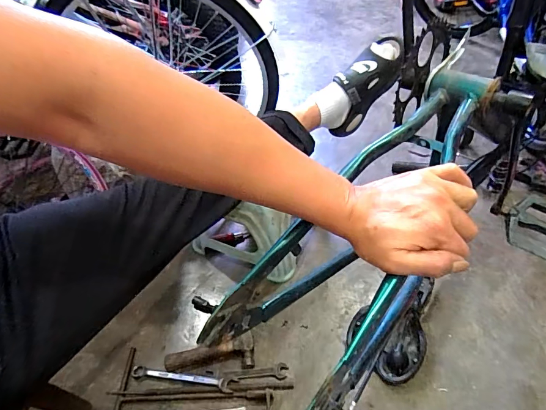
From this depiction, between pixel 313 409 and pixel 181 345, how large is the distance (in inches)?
22.06

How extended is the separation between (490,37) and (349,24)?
0.678 meters

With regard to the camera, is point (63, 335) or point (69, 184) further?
point (69, 184)

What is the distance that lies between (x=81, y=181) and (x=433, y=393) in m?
0.837

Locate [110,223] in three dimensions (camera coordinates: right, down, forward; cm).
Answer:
(-24.2, 2.8, 57.0)

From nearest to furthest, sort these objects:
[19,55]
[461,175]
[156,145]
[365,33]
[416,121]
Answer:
[19,55] < [156,145] < [461,175] < [416,121] < [365,33]

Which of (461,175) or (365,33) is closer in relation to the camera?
(461,175)

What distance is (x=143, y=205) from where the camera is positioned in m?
0.602

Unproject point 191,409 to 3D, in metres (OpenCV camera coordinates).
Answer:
(-0.150, 0.376, 0.691)

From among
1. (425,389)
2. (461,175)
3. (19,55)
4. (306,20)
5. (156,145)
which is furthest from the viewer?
(306,20)

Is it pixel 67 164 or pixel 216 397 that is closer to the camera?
pixel 216 397

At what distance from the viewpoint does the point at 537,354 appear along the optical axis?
69.0 centimetres

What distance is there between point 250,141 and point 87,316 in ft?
1.254

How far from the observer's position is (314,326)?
78.8 cm

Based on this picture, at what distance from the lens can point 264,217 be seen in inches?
29.67

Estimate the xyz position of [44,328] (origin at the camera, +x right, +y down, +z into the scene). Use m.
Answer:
(-0.289, 0.157, 0.487)

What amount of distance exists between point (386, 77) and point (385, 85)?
2.8 cm

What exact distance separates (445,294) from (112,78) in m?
0.783

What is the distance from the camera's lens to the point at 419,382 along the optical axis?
0.693 meters

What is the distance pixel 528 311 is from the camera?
742 millimetres

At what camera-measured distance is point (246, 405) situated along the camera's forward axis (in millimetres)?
692

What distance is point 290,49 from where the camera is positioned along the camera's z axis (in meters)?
1.744

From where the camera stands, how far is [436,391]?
668 millimetres
